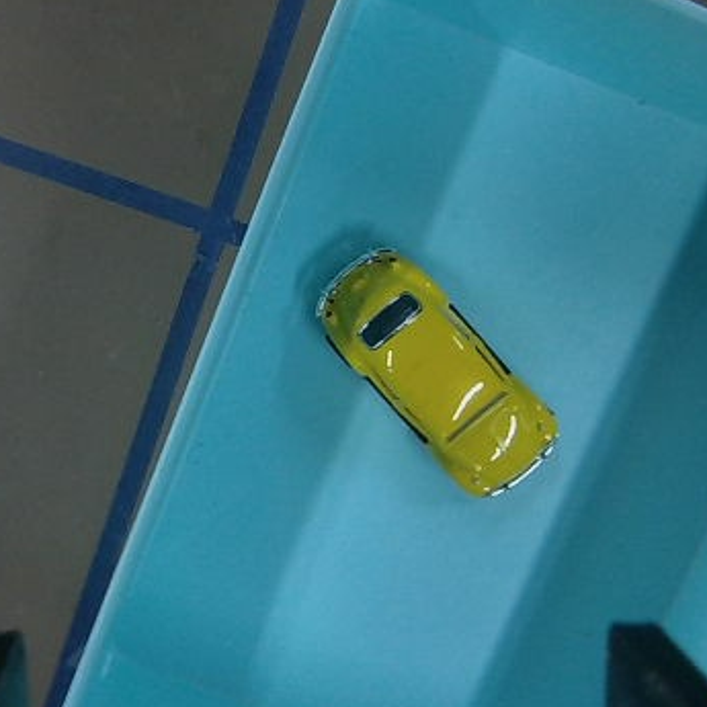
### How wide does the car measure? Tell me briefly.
Around 4.1 centimeters, I'd say.

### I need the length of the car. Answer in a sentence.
My estimate is 10.9 centimeters.

